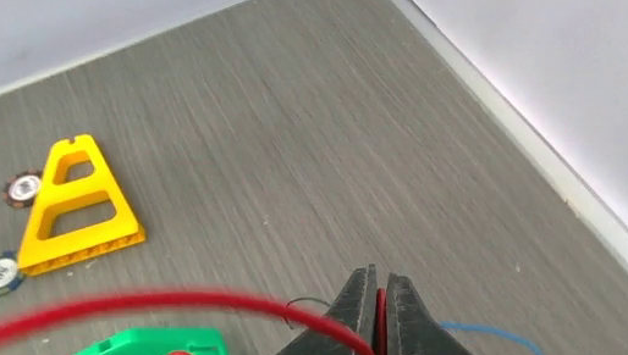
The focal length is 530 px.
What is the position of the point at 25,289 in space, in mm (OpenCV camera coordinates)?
(-230, 92, 454)

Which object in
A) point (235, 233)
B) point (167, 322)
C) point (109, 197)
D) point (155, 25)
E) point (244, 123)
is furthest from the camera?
point (155, 25)

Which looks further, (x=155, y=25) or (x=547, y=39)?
(x=155, y=25)

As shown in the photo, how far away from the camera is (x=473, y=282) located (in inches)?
15.44

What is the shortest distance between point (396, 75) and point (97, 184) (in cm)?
29.3

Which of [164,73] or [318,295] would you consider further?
[164,73]

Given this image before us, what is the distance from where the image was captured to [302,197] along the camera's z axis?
1.521ft

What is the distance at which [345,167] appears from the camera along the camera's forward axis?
47.5 centimetres

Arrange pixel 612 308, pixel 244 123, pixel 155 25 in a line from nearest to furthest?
pixel 612 308
pixel 244 123
pixel 155 25

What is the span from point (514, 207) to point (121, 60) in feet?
1.419

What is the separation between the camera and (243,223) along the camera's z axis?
0.457 metres

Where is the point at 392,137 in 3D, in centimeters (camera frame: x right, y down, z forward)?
(7.4, -3.7, 48.7)

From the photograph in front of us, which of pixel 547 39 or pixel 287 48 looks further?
pixel 287 48

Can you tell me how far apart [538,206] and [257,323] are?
246 mm

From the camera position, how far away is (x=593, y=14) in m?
0.360

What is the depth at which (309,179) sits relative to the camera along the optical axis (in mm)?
474

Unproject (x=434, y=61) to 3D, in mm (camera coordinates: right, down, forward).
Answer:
(123, -118, 536)

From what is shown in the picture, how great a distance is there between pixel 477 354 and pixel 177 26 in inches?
18.56

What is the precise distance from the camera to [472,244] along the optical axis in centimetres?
41.1

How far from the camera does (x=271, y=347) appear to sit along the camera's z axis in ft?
1.280

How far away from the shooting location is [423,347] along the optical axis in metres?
0.086

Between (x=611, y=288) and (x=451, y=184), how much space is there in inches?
6.05

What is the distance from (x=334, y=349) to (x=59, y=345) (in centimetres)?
39.6
